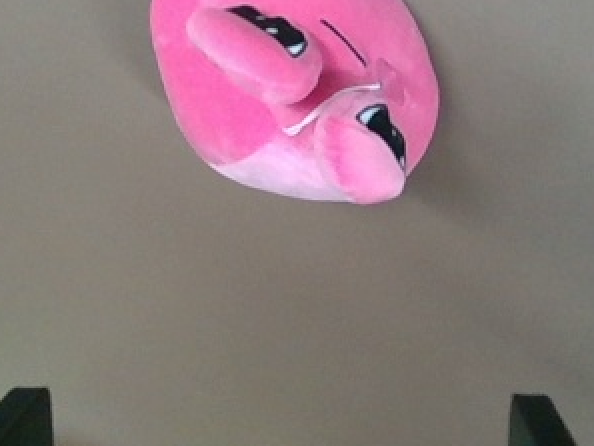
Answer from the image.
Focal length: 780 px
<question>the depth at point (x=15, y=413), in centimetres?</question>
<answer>14.4cm</answer>
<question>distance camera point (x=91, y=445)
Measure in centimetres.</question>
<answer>66.2cm</answer>
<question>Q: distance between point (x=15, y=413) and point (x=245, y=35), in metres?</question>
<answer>0.217m</answer>
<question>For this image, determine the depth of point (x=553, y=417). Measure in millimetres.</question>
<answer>137mm</answer>
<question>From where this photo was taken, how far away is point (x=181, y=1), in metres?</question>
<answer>0.404m</answer>
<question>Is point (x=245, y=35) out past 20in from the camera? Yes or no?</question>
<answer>no</answer>
